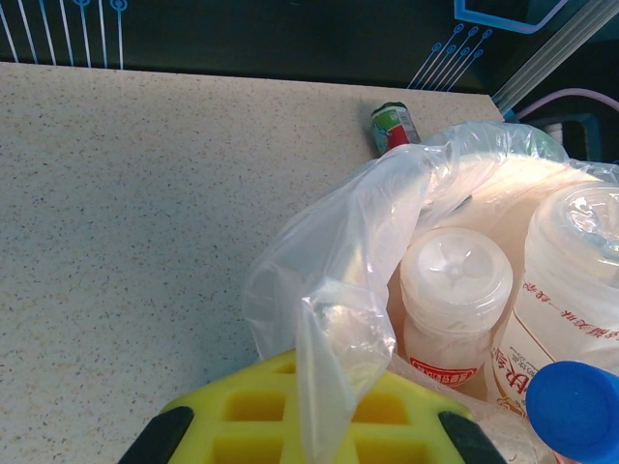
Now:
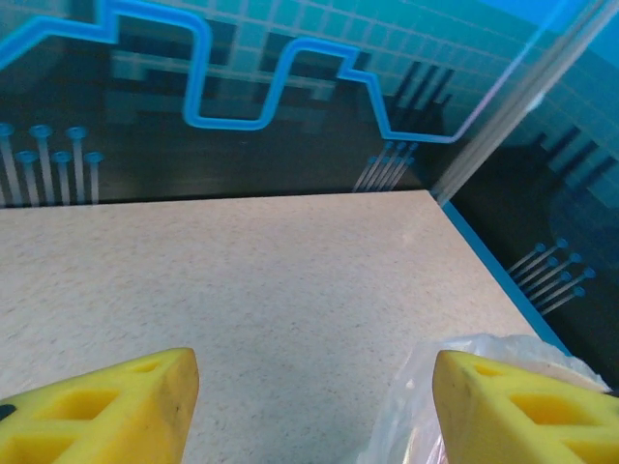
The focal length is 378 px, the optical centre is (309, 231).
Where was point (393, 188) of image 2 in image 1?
[451, 87]
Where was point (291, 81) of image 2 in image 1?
out of view
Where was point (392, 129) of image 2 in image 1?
[467, 6]
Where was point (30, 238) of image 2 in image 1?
[50, 99]
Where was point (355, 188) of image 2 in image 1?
[410, 84]
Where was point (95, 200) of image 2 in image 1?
[120, 63]
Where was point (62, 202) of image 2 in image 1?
[85, 61]
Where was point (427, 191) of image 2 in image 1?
[488, 97]
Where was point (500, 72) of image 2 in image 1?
out of view
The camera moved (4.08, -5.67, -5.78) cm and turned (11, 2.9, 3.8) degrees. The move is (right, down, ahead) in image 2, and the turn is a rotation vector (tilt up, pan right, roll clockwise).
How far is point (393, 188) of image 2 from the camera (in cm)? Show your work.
In image 1: (451, 87)
Lens distortion: small
Without the rotation = (451, 87) rotated by (-11, -2.9, -3.8) degrees = (416, 159)
Parallax in y = 159 - 188 = -29 px
Pixels from centre = 159 - 231 = -72 px
Depth = (focal length * move down - pixels from centre * move ahead) / parallax = (378 * (-5.67) - (-72) * (-5.78)) / (-29) = (-2143.26 - 416.16) / (-29) = -2559.42 / (-29) = 88.3 cm
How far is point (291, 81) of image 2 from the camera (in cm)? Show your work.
In image 1: out of view, so can't triangulate
Depth: about 54.4 cm
